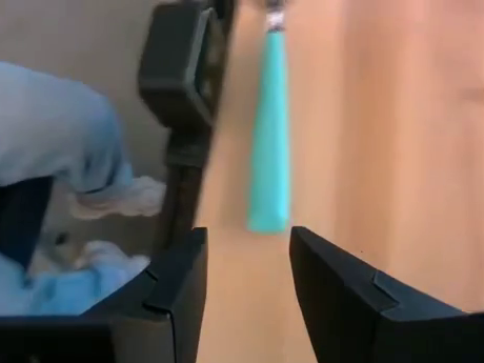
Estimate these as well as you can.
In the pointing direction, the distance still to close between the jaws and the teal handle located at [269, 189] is 5.5 cm.
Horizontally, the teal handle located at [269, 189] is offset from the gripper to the right.
